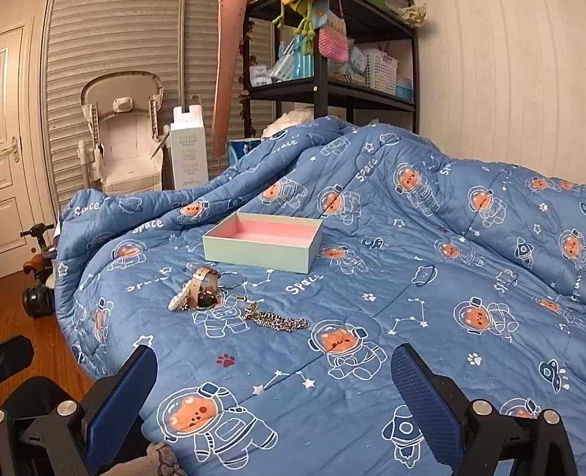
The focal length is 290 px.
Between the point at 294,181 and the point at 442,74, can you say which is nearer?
the point at 294,181

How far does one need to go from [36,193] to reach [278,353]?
229.2cm

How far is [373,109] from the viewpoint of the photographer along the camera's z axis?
1614 millimetres

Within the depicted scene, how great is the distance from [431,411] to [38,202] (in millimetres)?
2459

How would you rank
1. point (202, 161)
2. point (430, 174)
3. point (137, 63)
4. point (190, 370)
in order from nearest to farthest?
point (190, 370) → point (430, 174) → point (202, 161) → point (137, 63)

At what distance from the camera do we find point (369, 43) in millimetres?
1434

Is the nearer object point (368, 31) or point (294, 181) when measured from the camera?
point (294, 181)

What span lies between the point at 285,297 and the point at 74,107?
1649 millimetres

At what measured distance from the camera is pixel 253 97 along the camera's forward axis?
4.042ft

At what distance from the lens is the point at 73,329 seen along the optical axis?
0.438 m

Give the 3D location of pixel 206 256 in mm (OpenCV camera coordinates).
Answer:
(-160, 33, 524)

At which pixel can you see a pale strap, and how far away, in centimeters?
(204, 284), 39.3 centimeters

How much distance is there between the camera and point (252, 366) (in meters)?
0.284

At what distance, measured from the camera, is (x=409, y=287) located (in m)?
0.448

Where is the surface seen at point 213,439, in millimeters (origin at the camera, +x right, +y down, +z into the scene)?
(-66, 171, 197)

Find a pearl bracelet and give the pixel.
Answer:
(179, 299)

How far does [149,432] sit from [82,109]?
1.615 m

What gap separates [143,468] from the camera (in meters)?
0.137

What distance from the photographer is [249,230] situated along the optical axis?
649mm

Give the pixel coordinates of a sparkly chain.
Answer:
[279,322]
